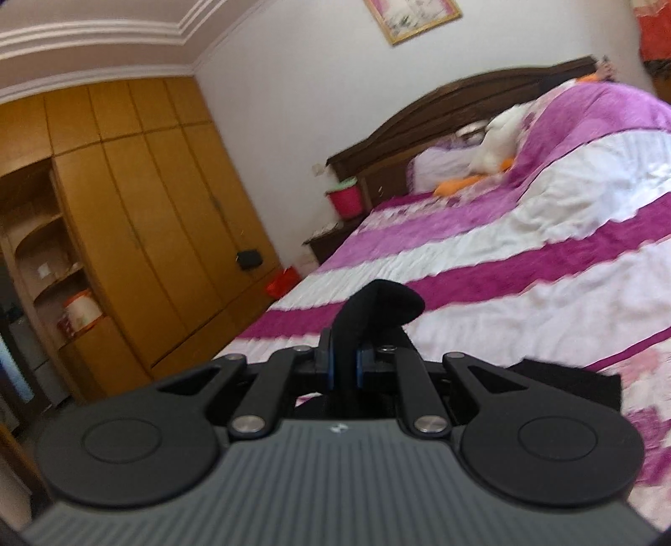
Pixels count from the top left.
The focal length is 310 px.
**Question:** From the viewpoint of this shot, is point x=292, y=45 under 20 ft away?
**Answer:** Yep

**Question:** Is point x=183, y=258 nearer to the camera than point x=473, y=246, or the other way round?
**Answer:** Point x=473, y=246

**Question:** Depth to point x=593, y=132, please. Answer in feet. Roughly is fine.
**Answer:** 2 ft

